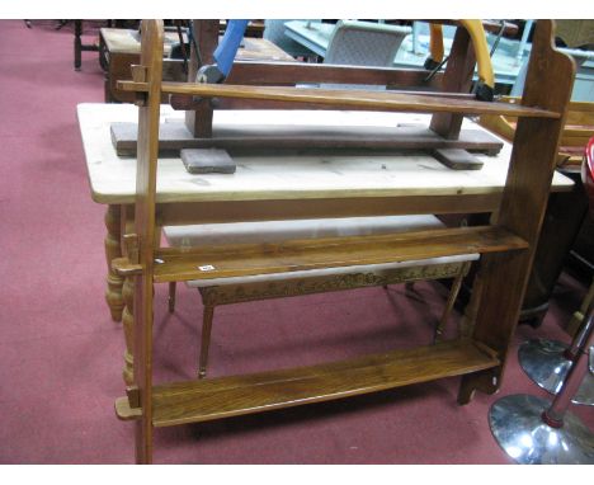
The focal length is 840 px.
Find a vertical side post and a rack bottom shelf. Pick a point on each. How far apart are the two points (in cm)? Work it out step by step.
Vertical side post: at (145, 222), depth ~ 185.1 cm
Rack bottom shelf: at (310, 382), depth ~ 226.5 cm
Difference across the image ~ 56.2 cm
Depth difference = 226.5 - 185.1 = 41.4 cm
Distance = sqrt(difference across the image**2 + depth difference**2) = sqrt(56.2**2 + 41.4**2) = 69.8 cm
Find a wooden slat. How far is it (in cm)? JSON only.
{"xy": [347, 100], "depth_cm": 185.3}
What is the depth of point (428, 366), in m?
2.375
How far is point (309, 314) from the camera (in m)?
2.946
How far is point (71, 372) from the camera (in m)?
2.518
